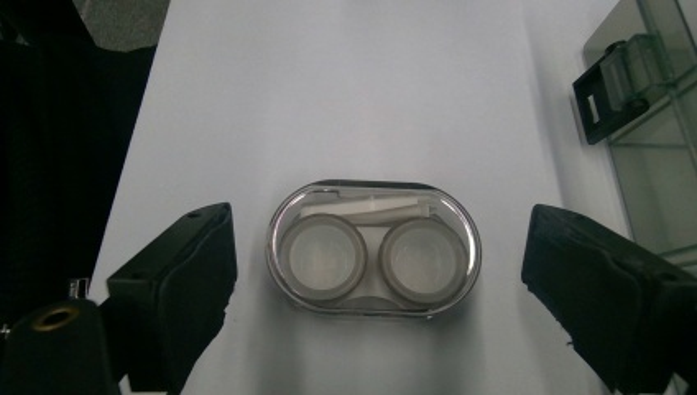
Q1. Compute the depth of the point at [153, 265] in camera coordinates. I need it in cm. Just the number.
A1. 6.3

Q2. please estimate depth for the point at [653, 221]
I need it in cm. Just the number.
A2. 11.5

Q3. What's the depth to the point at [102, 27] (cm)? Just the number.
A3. 96.1

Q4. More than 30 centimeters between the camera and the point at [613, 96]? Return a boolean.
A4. false

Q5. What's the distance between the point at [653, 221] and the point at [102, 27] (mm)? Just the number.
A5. 1232

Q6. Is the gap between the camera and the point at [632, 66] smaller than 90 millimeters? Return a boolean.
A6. false

